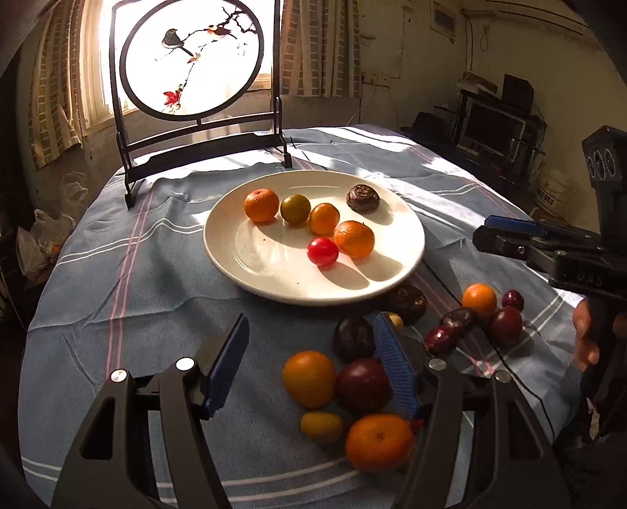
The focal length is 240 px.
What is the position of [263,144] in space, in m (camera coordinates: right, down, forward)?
(-0.107, -0.254, 0.496)

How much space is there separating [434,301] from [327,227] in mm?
146

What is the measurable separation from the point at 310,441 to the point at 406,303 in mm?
139

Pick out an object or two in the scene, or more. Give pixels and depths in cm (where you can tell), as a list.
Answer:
- dark wrinkled fruit [363,198]: 31.7 cm
- big orange [353,238]: 23.7 cm
- small red fruit [322,250]: 23.8 cm
- dark stand [192,58]
- white plate [235,250]: 26.3 cm

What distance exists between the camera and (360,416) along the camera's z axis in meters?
0.144

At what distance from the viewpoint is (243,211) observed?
31.4 cm

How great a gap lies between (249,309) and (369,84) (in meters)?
1.416

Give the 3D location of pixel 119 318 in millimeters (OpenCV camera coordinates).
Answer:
(-203, 65, 190)

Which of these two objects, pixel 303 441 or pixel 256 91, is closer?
pixel 303 441

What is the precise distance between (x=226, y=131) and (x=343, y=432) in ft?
4.049

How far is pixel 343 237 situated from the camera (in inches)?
9.38

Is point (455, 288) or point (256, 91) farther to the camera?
point (256, 91)

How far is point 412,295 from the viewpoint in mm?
204

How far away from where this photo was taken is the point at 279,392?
158 millimetres

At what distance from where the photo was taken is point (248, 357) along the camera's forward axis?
0.178m

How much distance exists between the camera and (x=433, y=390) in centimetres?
6.3

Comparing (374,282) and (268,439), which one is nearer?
(268,439)

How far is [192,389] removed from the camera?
0.064 meters
